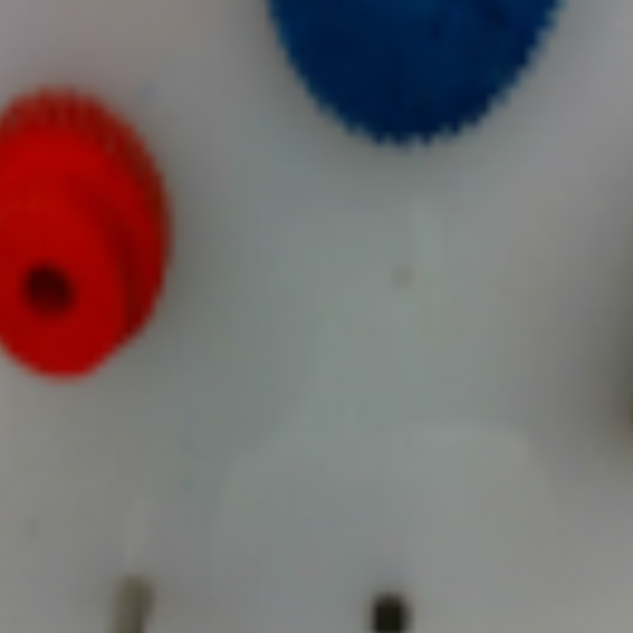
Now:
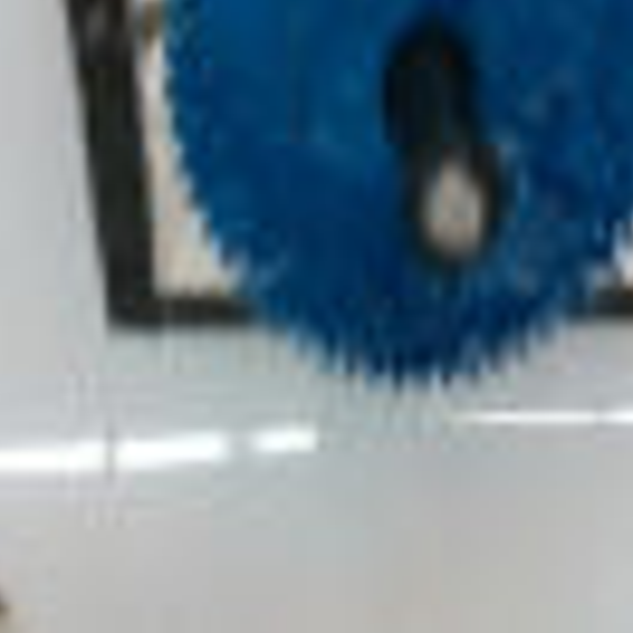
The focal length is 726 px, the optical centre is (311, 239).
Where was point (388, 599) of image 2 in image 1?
out of view
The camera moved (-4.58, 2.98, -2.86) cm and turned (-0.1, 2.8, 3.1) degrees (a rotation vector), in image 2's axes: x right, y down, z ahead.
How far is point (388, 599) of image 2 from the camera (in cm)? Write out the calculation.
In image 1: out of view, so can't triangulate
Depth by eye ≈ 39.7 cm
